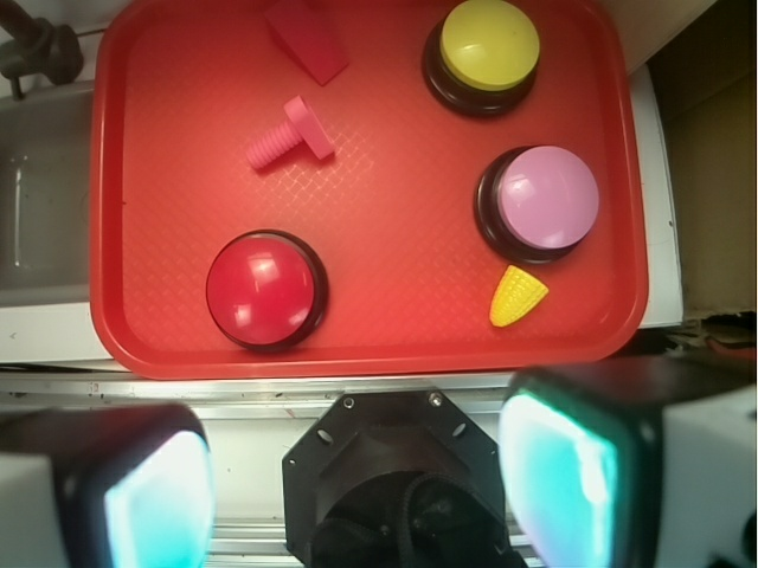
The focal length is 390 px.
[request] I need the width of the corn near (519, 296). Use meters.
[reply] ~0.028 m
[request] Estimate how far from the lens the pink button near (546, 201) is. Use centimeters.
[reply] ~26.1 cm
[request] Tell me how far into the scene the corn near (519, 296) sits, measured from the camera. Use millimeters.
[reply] ~270 mm
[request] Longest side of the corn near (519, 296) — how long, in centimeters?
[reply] ~4.2 cm
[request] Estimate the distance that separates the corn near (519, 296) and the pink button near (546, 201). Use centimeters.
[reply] ~6.7 cm
